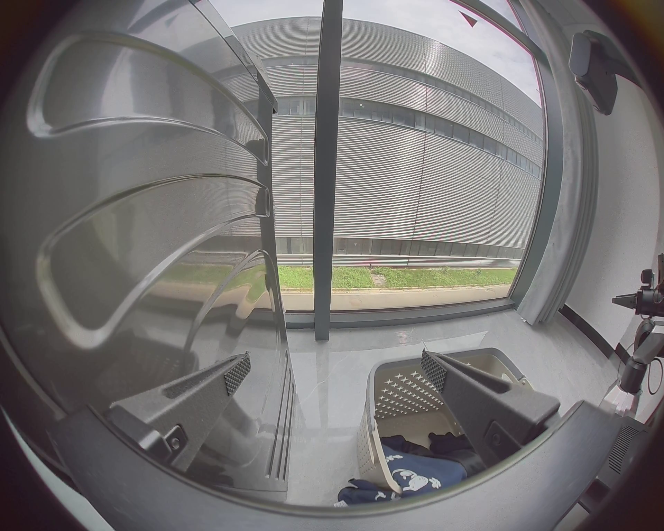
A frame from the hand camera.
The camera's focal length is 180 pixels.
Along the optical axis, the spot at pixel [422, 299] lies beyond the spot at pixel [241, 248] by 797 mm.
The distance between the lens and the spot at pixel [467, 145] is 631 mm.
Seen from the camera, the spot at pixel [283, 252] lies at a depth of 785 mm.
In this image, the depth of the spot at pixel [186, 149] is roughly 87 mm.
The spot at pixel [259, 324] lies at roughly 252 mm from the camera.
